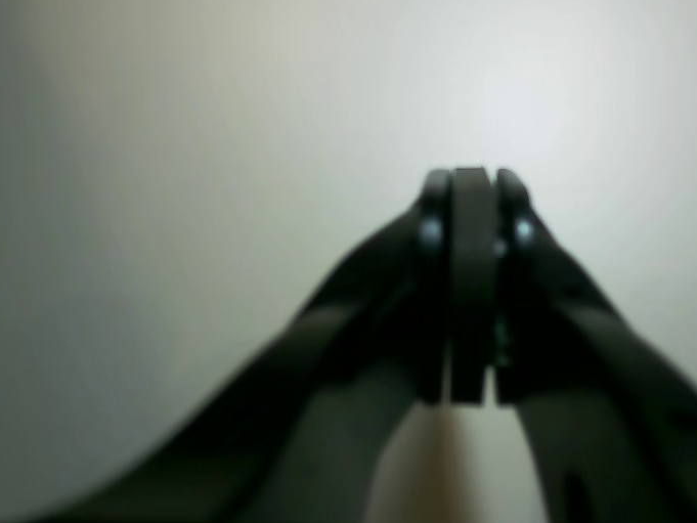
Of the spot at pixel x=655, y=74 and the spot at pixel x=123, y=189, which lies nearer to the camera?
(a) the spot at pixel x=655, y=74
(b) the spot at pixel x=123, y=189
(a)
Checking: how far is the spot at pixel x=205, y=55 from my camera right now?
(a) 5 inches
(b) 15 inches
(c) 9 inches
(c)
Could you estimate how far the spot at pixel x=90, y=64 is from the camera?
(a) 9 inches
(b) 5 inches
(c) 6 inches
(a)
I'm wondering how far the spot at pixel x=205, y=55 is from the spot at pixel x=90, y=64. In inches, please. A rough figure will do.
2 inches
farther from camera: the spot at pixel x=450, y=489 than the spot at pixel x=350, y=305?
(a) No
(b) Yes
(b)
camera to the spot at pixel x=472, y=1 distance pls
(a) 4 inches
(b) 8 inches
(b)
